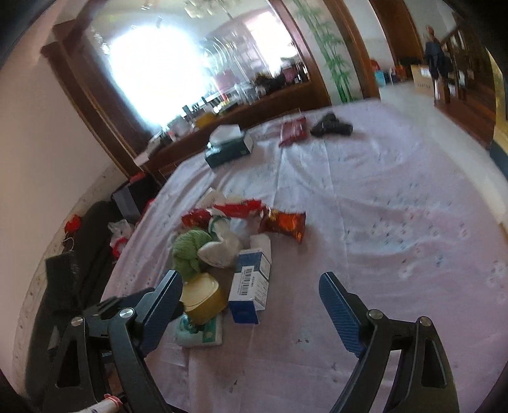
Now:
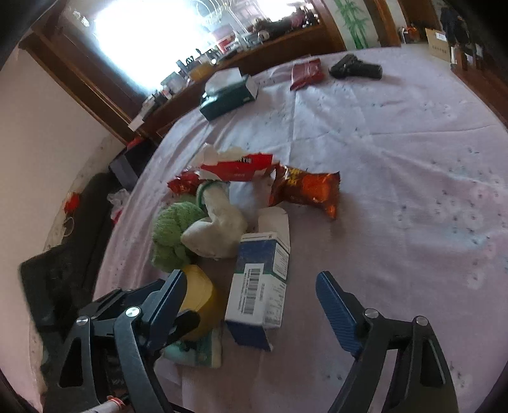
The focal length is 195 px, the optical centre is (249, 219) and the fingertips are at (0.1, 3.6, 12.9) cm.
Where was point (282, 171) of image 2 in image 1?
[267, 211]
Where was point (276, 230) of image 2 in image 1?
[262, 247]
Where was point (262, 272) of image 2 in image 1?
[253, 270]
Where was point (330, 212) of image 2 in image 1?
[298, 237]
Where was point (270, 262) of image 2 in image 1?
[257, 265]
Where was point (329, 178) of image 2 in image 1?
[298, 216]
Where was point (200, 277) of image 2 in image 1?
[210, 278]
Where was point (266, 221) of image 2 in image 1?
[256, 243]
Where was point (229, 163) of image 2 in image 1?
[233, 205]
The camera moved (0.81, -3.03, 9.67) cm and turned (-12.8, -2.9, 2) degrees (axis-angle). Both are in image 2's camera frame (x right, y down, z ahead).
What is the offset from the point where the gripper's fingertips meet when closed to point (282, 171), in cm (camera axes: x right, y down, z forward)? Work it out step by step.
Same point in image 1: (267, 211)
Lens distortion: small
With the camera's turn undone = (267, 211) rotated by (12.8, 2.9, -2) degrees = (277, 165)
Disparity in y = 165 - 171 = -6 px, too small to triangulate
Depth ~ 19.0 cm
Right of the camera = (x - centre x) * depth / focal length = (282 - 249) * 19.0 / 195 = 3.2 cm
Down from the camera = (y - centre y) * depth / focal length = (171 - 219) * 19.0 / 195 = -4.7 cm
Offset = (right, down, depth) - fingertips = (3.2, -4.7, 19.0) - (0.1, 3.6, 12.9) = (3.1, -8.3, 6.1) cm
Would the fingertips close on that exact spot? no
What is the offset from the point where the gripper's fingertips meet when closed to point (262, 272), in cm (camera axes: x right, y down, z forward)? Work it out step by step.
Same point in image 1: (253, 270)
Lens distortion: small
With the camera's turn undone = (253, 270) rotated by (12.8, 2.9, -2) degrees = (264, 225)
Disparity in y = 225 - 272 = -47 px
Pixels from centre = 225 - 219 = 6 px
Depth = (focal length * move down - pixels from centre * move ahead) / disparity = (195 * (-3.03) - 6 * 9.67) / (-47) = (-590.85 - 58.02) / (-47) = -648.87 / (-47) = 13.8 cm
Right of the camera ~ 0.9 cm
Down from the camera ~ 3.9 cm
Offset = (right, down, depth) - fingertips = (0.9, 3.9, 13.8) - (0.1, 3.6, 12.9) = (0.8, 0.3, 0.9) cm
Would the fingertips close on that exact spot? maybe
